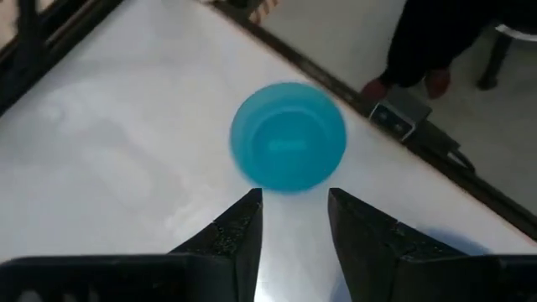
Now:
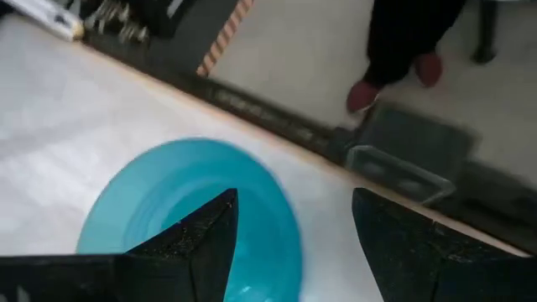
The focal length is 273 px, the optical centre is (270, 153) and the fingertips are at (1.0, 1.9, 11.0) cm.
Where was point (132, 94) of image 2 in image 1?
[244, 48]
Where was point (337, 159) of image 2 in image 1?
[365, 114]
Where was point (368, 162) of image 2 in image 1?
[383, 111]
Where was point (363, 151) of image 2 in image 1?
[382, 104]
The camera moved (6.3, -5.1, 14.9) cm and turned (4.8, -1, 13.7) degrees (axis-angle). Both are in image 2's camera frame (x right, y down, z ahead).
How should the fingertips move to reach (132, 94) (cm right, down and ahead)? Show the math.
In image 1: (244, 48)
Lens distortion: small
With the camera's turn undone = (244, 48) rotated by (-4.8, 1, -13.7) degrees = (229, 82)
Disparity in x = 229 - 132 = 97 px
Pixels from centre = 229 - 270 = -41 px
Depth = (focal length * move right - pixels from centre * move ahead) / disparity = (273 * 6.3 - (-41) * 14.9) / 97 = (1719.9 - (-610.9)) / 97 = 2330.8 / 97 = 24.0 cm
Right of the camera ≈ -12.3 cm
Down from the camera ≈ -5.3 cm
Offset = (right, down, depth) - fingertips = (-12.3, -5.3, 24.0) - (1.0, 1.9, 11.0) = (-13.3, -7.2, 13.0) cm
Between the fingers? no
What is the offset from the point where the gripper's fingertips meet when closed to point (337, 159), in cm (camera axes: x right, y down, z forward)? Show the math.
In image 1: (365, 114)
Lens distortion: small
With the camera's turn undone = (365, 114) rotated by (-4.8, 1, -13.7) degrees = (360, 115)
Disparity in y = 115 - 159 = -44 px
Pixels from centre = 115 - 153 = -38 px
Depth = (focal length * move down - pixels from centre * move ahead) / disparity = (273 * (-5.1) - (-38) * 14.9) / (-44) = (-1392.3 - (-566.2)) / (-44) = -826.1 / (-44) = 18.8 cm
Right of the camera = (x - centre x) * depth / focal length = (337 - 270) * 18.8 / 273 = 4.6 cm
Down from the camera = (y - centre y) * depth / focal length = (159 - 153) * 18.8 / 273 = 0.4 cm
Offset = (right, down, depth) - fingertips = (4.6, 0.4, 18.8) - (1.0, 1.9, 11.0) = (3.6, -1.5, 7.8) cm
Between the fingers? no
